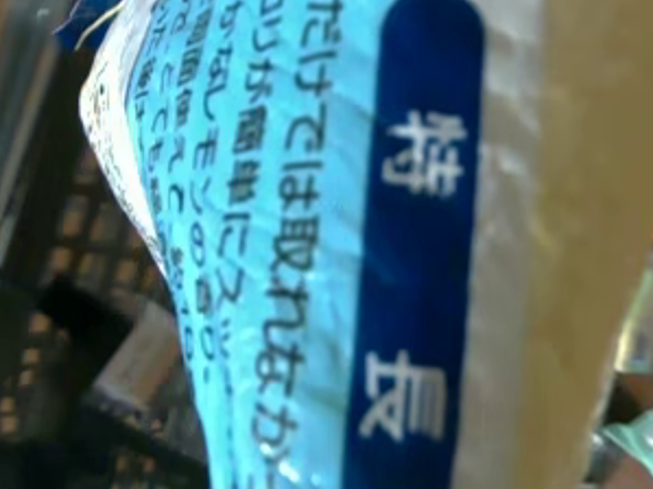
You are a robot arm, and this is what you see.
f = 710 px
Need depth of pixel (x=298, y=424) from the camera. around 0.065 m
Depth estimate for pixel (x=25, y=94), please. around 0.627 m
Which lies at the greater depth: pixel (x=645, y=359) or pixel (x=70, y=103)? pixel (x=70, y=103)
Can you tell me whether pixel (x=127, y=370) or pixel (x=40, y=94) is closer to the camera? pixel (x=127, y=370)
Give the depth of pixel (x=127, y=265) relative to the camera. around 0.488 m
